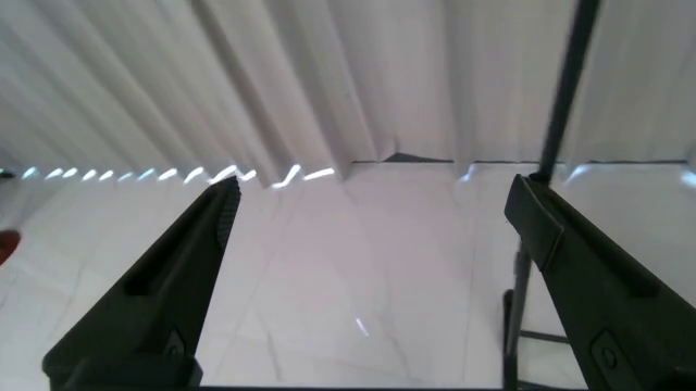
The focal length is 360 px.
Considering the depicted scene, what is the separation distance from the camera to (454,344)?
41.94 inches

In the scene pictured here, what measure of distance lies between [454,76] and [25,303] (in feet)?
7.02

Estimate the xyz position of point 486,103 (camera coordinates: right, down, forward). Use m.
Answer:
(0.516, -0.345, 1.287)

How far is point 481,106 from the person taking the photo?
1303 millimetres

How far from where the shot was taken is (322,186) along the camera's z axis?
163.0 cm

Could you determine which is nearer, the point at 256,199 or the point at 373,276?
the point at 373,276

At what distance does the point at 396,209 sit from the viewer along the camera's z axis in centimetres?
144.5

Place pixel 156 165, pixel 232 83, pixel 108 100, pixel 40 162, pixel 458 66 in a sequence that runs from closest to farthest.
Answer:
pixel 458 66
pixel 232 83
pixel 108 100
pixel 156 165
pixel 40 162

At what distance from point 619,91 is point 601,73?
0.369 feet

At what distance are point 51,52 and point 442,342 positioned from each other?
6.422ft

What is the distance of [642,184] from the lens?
123.2 cm

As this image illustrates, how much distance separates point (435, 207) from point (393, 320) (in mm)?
479

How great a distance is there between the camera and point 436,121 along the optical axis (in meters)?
1.40

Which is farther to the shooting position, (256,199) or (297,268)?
(256,199)

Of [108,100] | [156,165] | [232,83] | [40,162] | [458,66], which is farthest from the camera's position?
[40,162]

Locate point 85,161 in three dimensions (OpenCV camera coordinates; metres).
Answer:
(-1.574, -0.223, 2.118)

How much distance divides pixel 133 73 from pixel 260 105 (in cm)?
58.9

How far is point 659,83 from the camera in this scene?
3.561 feet

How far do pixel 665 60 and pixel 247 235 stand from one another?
1577mm

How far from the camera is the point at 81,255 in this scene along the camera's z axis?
1.76 m

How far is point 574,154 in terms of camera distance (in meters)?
1.29

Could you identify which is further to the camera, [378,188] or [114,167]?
[114,167]

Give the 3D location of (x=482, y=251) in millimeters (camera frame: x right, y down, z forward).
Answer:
(479, 188, 1235)
